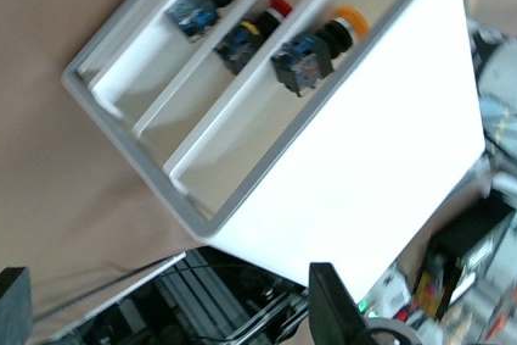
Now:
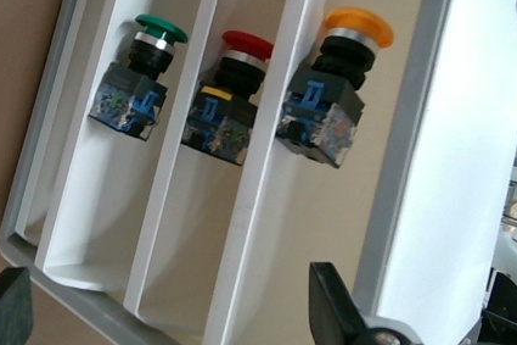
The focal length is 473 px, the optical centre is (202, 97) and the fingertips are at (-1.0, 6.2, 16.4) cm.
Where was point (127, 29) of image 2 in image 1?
out of view
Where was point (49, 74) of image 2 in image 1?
out of view
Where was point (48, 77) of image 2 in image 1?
out of view
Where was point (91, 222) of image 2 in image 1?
[132, 81]
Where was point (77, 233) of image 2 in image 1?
[120, 82]
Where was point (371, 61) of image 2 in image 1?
[348, 46]
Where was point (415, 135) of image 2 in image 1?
[341, 81]
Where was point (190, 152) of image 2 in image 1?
[216, 59]
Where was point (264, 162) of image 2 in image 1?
[257, 69]
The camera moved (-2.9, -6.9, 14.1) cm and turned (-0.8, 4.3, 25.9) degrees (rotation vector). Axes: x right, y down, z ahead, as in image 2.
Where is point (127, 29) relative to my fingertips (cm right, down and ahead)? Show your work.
Match in image 1: out of view, so can't triangulate
Depth by eye ~ 32.6 cm
Right of the camera = (x - centre x) * depth / focal length = (127 - 202) * 32.6 / 473 = -5.2 cm
Down from the camera = (y - centre y) * depth / focal length = (29 - 97) * 32.6 / 473 = -4.7 cm
From the fingertips = (right, down, depth) - fingertips = (-5.2, -4.7, 32.6) - (-1.0, 6.2, 16.4) = (-4.2, -10.9, 16.2) cm
Between the fingers? no
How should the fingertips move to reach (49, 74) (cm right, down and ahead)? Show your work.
Match in image 1: out of view, so can't triangulate
Depth by eye ~ 36.9 cm
Right of the camera = (x - centre x) * depth / focal length = (49 - 202) * 36.9 / 473 = -11.9 cm
Down from the camera = (y - centre y) * depth / focal length = (74 - 97) * 36.9 / 473 = -1.8 cm
From the fingertips = (right, down, depth) - fingertips = (-11.9, -1.8, 36.9) - (-1.0, 6.2, 16.4) = (-10.9, -8.0, 20.5) cm
Between the fingers? no
